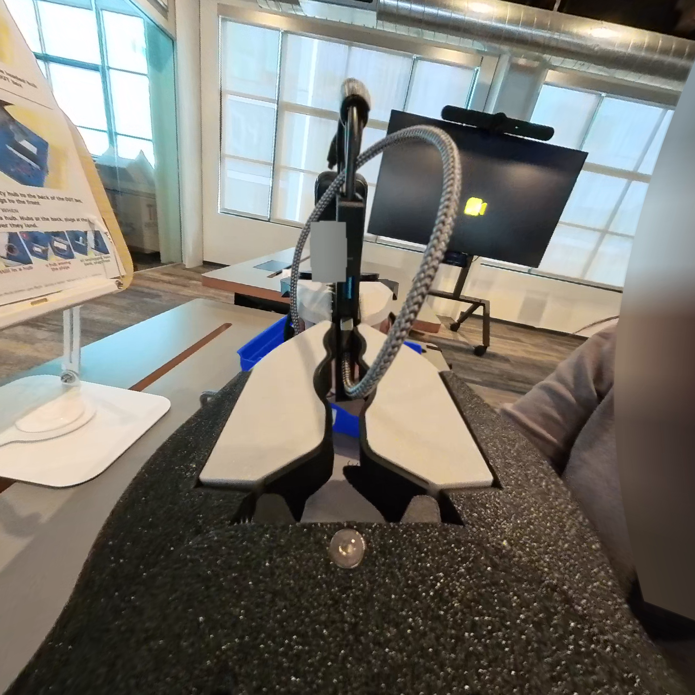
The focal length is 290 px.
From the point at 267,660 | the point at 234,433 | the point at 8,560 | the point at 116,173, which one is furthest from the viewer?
the point at 116,173

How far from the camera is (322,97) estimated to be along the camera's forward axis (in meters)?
3.51

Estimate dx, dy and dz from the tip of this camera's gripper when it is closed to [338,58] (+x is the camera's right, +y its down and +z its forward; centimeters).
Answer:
(-10.1, -332.6, 321.8)

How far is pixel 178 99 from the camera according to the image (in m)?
3.32

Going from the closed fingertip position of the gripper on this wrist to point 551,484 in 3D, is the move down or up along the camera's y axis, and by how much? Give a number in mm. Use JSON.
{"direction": "down", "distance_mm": 39}

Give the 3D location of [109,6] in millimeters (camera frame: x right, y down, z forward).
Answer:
(-2569, -3683, 3148)

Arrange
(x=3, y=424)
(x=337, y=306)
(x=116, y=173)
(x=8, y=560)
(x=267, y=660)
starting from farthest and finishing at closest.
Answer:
(x=116, y=173)
(x=3, y=424)
(x=8, y=560)
(x=337, y=306)
(x=267, y=660)

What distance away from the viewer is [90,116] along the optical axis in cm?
355.9

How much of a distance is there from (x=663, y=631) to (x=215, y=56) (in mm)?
5117

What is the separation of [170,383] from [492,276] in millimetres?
4406

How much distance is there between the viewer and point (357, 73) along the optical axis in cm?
340.1

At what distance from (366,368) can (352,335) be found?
3.7 cm

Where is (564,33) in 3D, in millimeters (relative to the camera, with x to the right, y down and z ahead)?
(1895, -2750, 2550)

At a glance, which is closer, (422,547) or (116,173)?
(422,547)

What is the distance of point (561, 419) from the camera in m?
0.33

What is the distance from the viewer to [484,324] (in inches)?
116.80

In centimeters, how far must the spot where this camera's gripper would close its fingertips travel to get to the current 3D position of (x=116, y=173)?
460.8

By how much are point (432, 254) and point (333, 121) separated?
14.660 ft

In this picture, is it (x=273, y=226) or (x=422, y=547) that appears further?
(x=273, y=226)

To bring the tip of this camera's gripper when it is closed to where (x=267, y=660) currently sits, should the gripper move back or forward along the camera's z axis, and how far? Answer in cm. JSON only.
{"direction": "back", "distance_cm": 10.5}

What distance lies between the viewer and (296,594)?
0.04 meters

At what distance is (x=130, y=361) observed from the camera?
1.750 feet

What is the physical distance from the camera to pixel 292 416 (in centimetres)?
7.8

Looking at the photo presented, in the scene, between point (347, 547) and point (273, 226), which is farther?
point (273, 226)

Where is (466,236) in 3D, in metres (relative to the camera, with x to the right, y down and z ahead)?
(1.112, -1.037, 2.735)

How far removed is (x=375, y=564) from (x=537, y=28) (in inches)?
162.88

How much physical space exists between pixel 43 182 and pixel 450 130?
9.501ft
